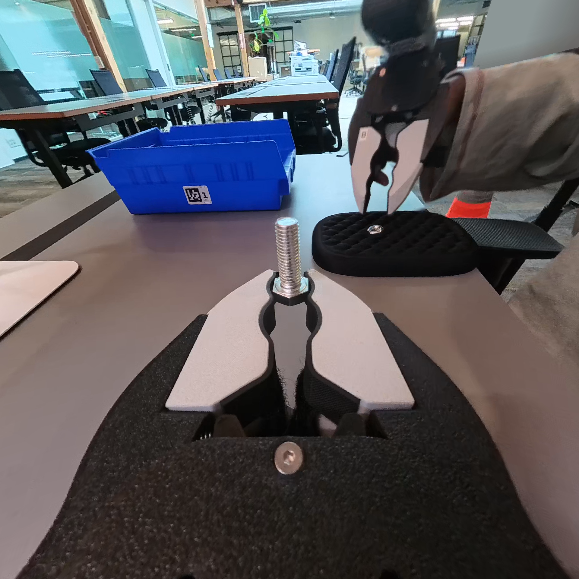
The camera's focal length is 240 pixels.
Please determine how far apart the point at column 22, row 442 and the point at column 77, row 461 are. Give it in mm. Return JSON.
Answer: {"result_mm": 46}
Please determine how far apart the point at column 55, row 163 and the point at column 82, row 257 are. Give it in mm. Return JSON.
Answer: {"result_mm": 2378}
Please determine how far apart the point at column 5, row 479 and the point at column 514, row 316 are. Give it in mm. Return JSON.
Answer: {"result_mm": 378}
When you look at this picture and think about how far things are from the camera, which would you say is nearer, the point at column 77, row 461 or the point at column 55, row 163? Return JSON.
Answer: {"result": "point at column 77, row 461"}
Please report the distance between the lens and the point at column 82, row 257. Give it in mm. Return JSON.
Answer: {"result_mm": 328}
does the point at column 514, row 316 exceed 98 millimeters in distance from the camera
Return JSON.
Answer: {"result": true}
